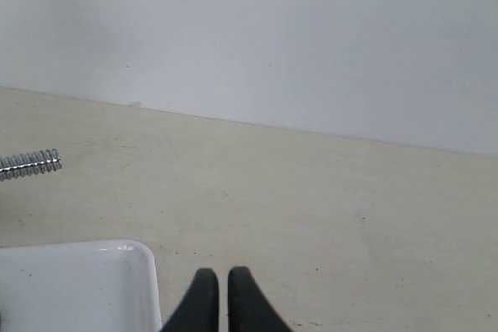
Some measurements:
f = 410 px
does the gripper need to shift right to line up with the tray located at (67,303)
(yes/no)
no
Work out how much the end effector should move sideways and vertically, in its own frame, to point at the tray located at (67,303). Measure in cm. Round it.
Move the gripper 13 centimetres left and 14 centimetres down.
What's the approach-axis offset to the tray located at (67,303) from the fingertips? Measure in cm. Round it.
Estimated 19 centimetres.
